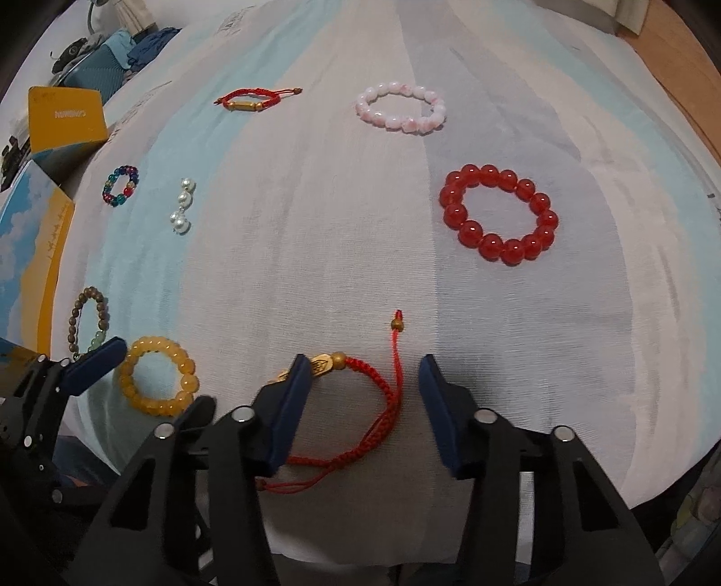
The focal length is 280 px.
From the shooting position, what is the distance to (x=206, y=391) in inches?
4.90

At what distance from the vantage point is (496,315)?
13.1 cm

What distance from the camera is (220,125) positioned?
0.203m

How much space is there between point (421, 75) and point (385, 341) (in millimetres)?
266

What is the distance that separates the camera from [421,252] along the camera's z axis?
14.5cm

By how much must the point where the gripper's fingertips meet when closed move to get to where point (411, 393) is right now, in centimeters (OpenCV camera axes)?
(1.9, 0.9, -0.8)

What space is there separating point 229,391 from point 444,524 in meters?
0.128

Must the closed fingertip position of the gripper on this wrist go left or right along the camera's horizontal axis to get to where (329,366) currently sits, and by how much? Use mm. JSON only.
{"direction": "left", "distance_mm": 19}

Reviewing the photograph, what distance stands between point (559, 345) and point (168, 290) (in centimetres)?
23.8

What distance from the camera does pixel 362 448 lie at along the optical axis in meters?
0.111

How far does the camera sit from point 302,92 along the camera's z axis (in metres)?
0.214

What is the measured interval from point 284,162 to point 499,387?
19.3 centimetres

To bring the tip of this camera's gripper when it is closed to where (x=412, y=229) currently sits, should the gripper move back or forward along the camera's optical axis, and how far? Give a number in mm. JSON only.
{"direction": "forward", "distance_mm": 21}

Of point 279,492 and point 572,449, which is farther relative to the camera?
point 279,492

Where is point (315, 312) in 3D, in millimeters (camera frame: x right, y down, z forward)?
(-26, 9, 137)

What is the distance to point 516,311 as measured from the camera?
0.132 metres

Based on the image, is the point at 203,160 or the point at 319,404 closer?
the point at 319,404

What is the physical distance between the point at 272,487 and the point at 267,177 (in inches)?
7.43

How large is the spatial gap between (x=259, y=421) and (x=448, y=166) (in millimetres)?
177

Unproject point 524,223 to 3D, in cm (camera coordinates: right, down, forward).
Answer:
(9.8, -4.4, 15.1)

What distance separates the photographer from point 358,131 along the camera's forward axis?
0.183m

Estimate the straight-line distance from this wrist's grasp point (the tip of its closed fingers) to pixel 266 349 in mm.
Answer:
53

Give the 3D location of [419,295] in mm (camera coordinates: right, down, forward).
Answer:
(25, 1, 137)

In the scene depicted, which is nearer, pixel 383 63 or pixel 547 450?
pixel 547 450

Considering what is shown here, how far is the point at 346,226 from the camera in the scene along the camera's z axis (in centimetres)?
15.3

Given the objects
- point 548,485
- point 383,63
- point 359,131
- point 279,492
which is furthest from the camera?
point 383,63

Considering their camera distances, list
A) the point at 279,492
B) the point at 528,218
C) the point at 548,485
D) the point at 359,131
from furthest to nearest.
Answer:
the point at 359,131 → the point at 528,218 → the point at 279,492 → the point at 548,485
